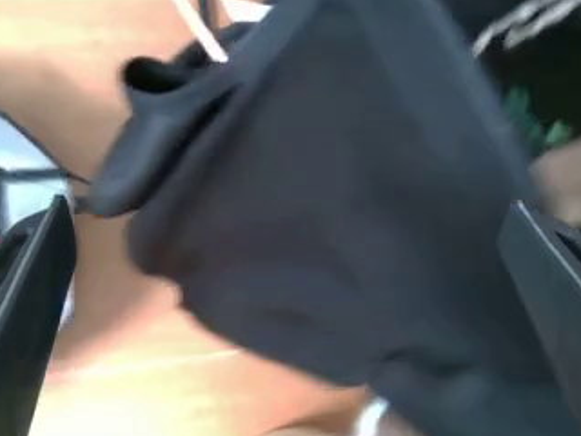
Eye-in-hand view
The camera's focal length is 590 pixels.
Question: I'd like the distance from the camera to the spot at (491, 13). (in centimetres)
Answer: The spot at (491, 13) sits about 53.7 centimetres away.

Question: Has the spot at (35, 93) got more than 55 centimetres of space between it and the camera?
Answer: Yes

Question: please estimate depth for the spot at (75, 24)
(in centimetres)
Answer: 120.0 centimetres, roughly.

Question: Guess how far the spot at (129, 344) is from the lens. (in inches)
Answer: Roughly 48.0 inches.

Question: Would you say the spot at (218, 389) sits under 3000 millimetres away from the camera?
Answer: Yes

